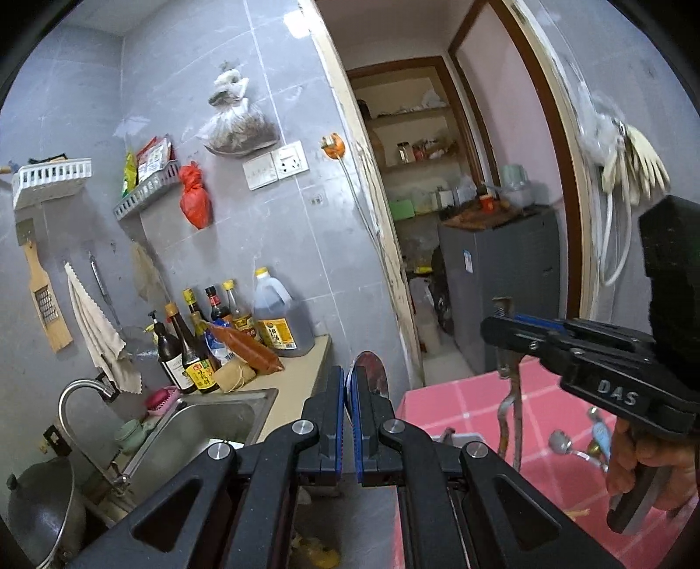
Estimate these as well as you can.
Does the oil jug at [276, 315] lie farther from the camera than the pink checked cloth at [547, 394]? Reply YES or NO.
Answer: YES
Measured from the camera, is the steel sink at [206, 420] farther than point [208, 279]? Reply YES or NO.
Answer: NO
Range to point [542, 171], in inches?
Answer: Depth: 36.6 in.
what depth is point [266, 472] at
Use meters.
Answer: That's 0.060 m.
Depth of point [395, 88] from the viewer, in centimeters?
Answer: About 152.7 cm from the camera.
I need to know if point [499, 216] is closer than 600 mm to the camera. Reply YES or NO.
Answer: NO
